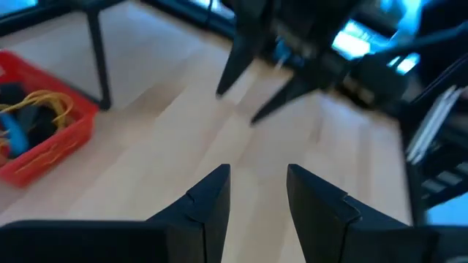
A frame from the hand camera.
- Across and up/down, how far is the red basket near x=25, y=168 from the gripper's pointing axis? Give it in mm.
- left: 220 mm, down: 56 mm
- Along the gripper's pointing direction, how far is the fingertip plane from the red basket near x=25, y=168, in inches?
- 4.3 in
